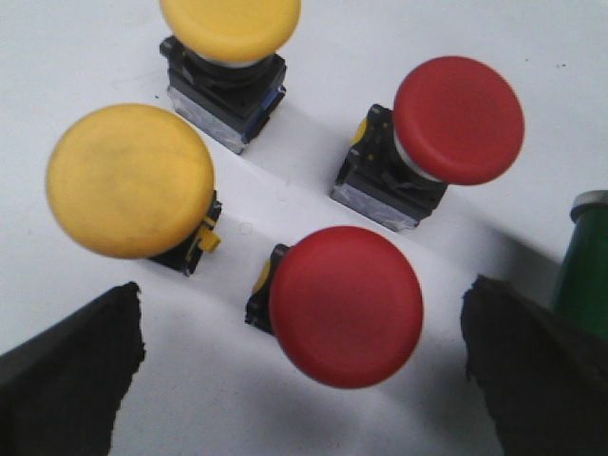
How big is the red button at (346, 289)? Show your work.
Actual size ≈ 3.8 cm
Endpoints: (346, 227), (346, 387)
Size in pixels = 387 - 227 = 160 px
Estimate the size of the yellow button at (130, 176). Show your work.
Actual size ≈ 3.8 cm
Endpoints: (130, 104), (130, 257)
Size in pixels = 257 - 104 = 153 px
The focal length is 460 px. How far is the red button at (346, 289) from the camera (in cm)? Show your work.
Depth = focal length × actual size / size in pixels = 460 × 3.8 / 160 = 10.9 cm
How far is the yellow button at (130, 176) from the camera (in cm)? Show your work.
Depth = focal length × actual size / size in pixels = 460 × 3.8 / 153 = 11.4 cm
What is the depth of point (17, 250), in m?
0.173
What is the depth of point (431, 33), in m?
0.226
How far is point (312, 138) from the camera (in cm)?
20.3
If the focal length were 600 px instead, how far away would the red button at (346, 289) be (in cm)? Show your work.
Depth = focal length × actual size / size in pixels = 600 × 3.8 / 160 = 14.2 cm
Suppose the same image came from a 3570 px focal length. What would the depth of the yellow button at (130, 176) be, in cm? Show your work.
Depth = focal length × actual size / size in pixels = 3570 × 3.8 / 153 = 88.7 cm
